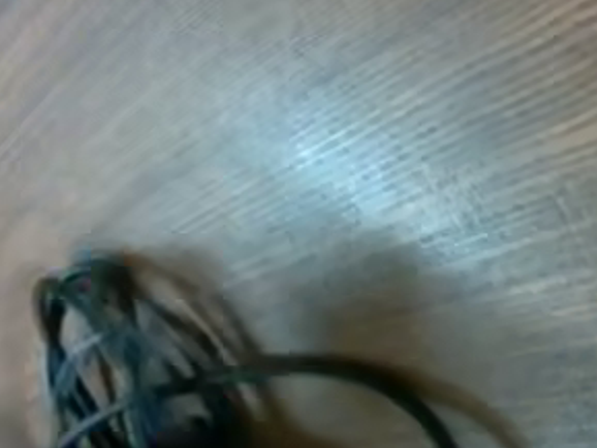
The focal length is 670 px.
Work out whether pixel (224, 358) or pixel (517, 1) is the more distant one.
a) pixel (224, 358)
b) pixel (517, 1)
a

Which sits in front relative to the camera, pixel (335, 139) or pixel (577, 207)?
a) pixel (335, 139)
b) pixel (577, 207)
b

What's nearer the camera in this picture, pixel (329, 327) or pixel (21, 234)?
a) pixel (21, 234)
b) pixel (329, 327)
b

What depth would a depth sensor at the camera report for pixel (546, 354)?
a) 30.0cm
b) 16.6cm
b

How much distance lies between pixel (517, 1) and pixel (577, 207), point to point?
a) 5.2cm
b) 19.8cm
c) 2.6cm
d) 10.1cm
a

Quick check: how far is pixel (546, 354) from pixel (329, 327)?
a) 3.9cm
b) 7.4cm
b

Estimate the true distance between pixel (335, 139) and pixel (224, 358).
a) 16.1cm
b) 10.0cm
c) 25.9cm
b

